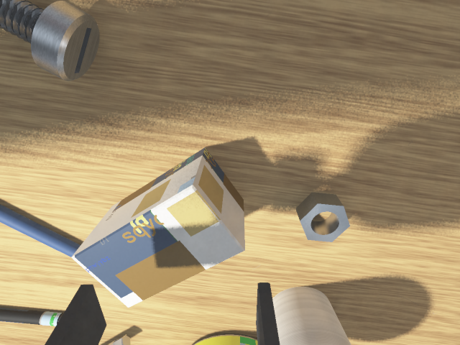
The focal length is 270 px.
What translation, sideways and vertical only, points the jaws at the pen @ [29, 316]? left: 0.136 meters, down: 0.104 meters
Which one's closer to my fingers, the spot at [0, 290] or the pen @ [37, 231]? the pen @ [37, 231]
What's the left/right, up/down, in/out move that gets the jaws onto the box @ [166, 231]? left: 0.009 meters, up: 0.011 meters, forward: 0.027 meters
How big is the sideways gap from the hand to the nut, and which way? right: 0.079 meters
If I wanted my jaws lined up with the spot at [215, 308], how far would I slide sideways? right: 0.008 meters
